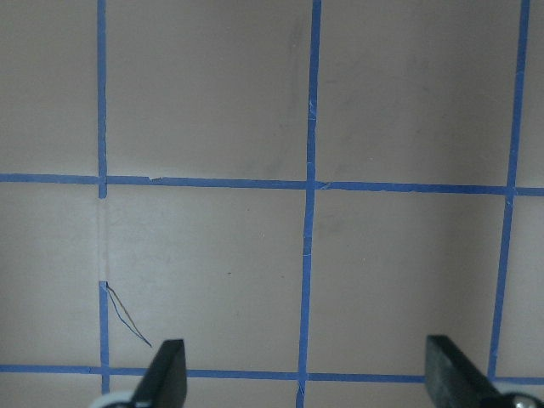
**How far away does point <43, 173> sit from the point where this was shot? Use centimeters. No need to be exact. Use a full sentence.**
Point <43, 173> is at a depth of 47 cm.

**In this picture, how far from the camera is point <525, 15>? Use centimeters. No need to be exact. Use a full sentence.**
In this image, the depth of point <525, 15> is roughly 44 cm.

**How far away does point <257, 242> sit from the point where this was shot? Use centimeters. No need to be exact. Use a full sentence.**
Looking through the camera, point <257, 242> is about 48 cm away.

**What depth would a depth sensor at the camera report for point <265, 89>? Use centimeters. No need to be exact. Use a full sentence.**
From the look of it, point <265, 89> is 45 cm from the camera.

**Compute the norm of the vector from point <308, 349> to point <43, 173>. Use centimeters. No need to be exact. Use a full sentence.**
Point <308, 349> and point <43, 173> sit about 38 cm from each other.

**Point <525, 15> from point <253, 187>, distance? Use centimeters. No need to be exact. Use a full sentence.**
Point <525, 15> and point <253, 187> are 37 cm apart.

